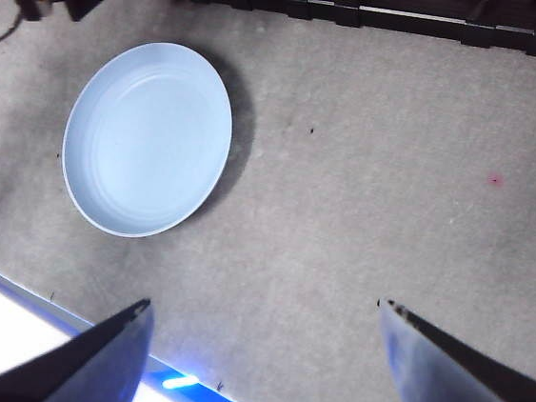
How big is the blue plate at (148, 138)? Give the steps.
True size: about 19.9 cm
Edges: (95, 227), (198, 54)
Size in the image = sqrt((198 - 95)^2 + (227 - 54)^2) = 201 px
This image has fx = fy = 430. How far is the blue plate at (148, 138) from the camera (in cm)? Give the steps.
Depth = focal length * true size / size in the image = 430 * 19.9 / 201 = 42.6 cm
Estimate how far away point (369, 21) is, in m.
0.39
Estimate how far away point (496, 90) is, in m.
0.35
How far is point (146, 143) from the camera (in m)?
0.45
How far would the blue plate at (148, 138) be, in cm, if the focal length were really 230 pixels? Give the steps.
Depth = focal length * true size / size in the image = 230 * 19.9 / 201 = 22.8 cm
